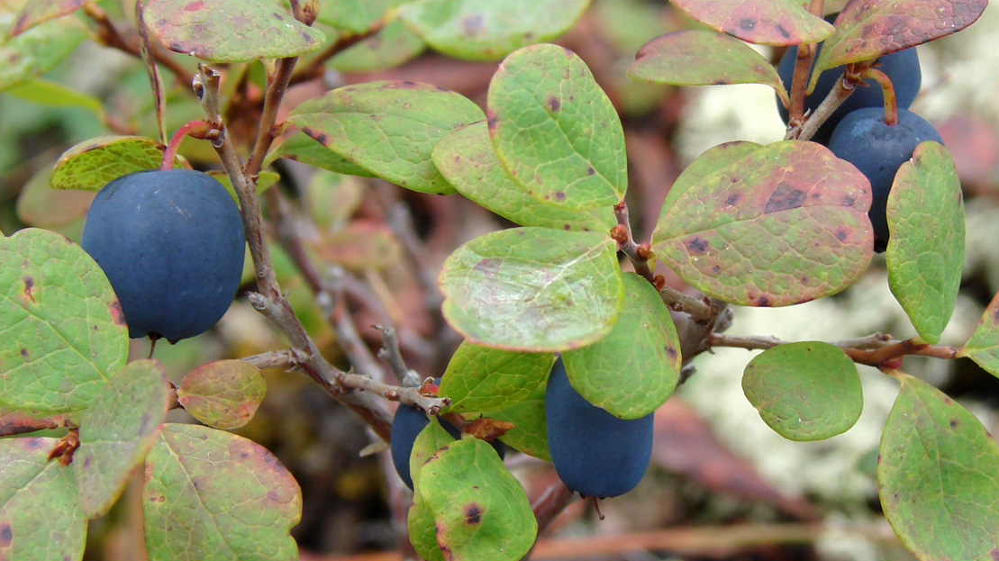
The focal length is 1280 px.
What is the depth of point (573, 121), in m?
0.080
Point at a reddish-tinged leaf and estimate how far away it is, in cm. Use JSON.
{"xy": [767, 225], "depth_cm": 7.9}
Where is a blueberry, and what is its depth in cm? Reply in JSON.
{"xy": [168, 249], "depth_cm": 8.2}
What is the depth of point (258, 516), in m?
0.081
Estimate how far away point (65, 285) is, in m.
0.080
